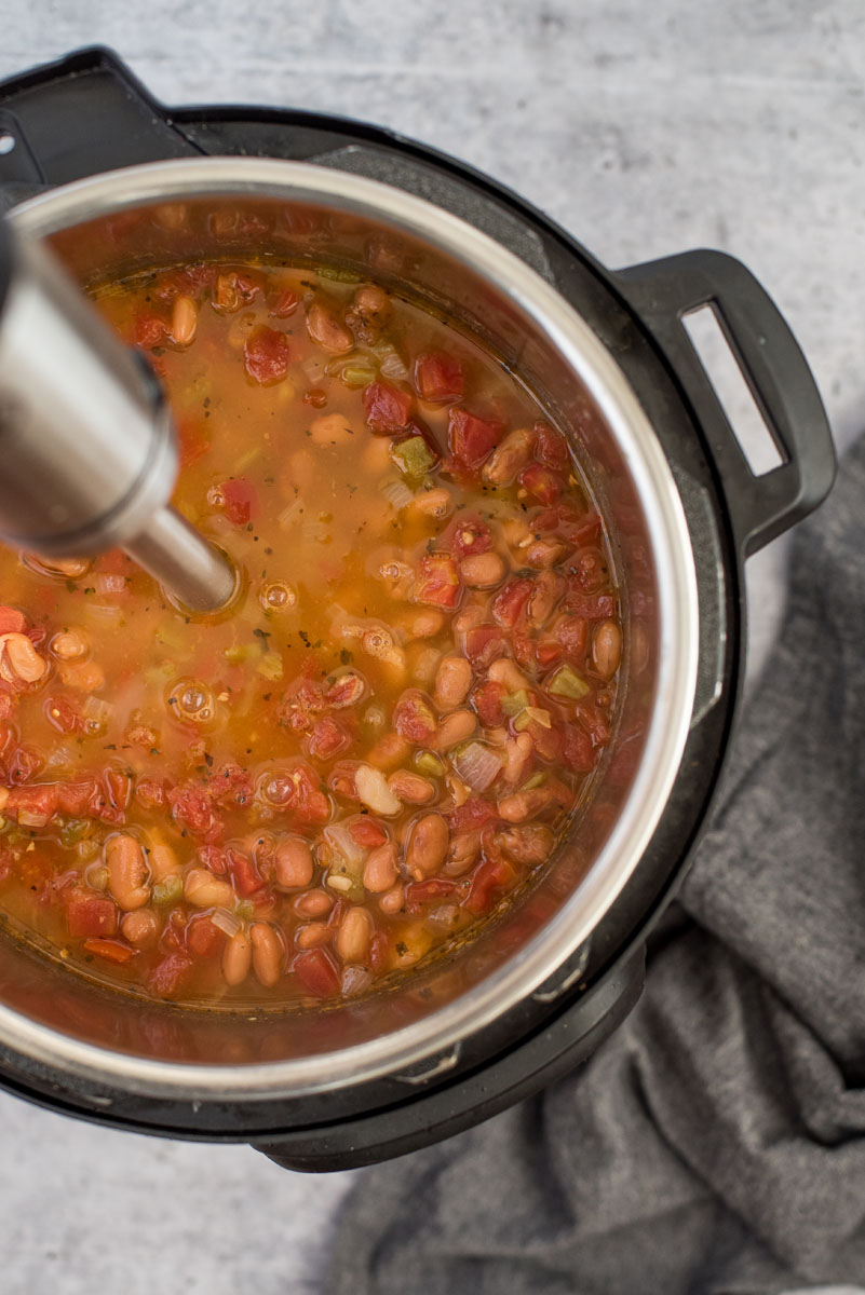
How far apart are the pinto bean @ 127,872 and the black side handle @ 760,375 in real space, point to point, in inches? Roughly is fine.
I'd say 8 inches.
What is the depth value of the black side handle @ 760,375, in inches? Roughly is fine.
It's about 16 inches away.
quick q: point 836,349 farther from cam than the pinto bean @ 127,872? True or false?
True.
